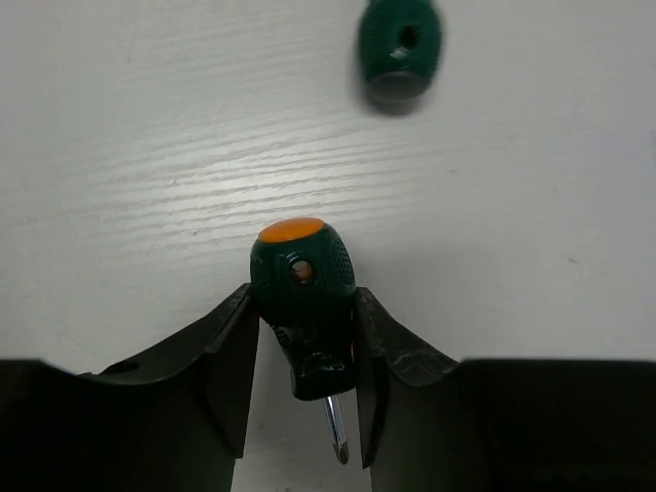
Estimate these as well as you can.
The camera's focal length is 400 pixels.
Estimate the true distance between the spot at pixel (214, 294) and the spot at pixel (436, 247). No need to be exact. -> 10 centimetres
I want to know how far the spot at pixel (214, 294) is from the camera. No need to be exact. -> 17 centimetres
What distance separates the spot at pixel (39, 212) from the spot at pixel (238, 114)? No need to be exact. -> 9 centimetres
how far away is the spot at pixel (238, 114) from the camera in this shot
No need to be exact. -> 17 centimetres
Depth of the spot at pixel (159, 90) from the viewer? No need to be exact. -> 17 centimetres
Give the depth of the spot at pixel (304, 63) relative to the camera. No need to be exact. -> 17 centimetres
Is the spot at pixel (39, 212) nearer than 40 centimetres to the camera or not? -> Yes
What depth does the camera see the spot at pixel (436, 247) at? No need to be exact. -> 17 centimetres
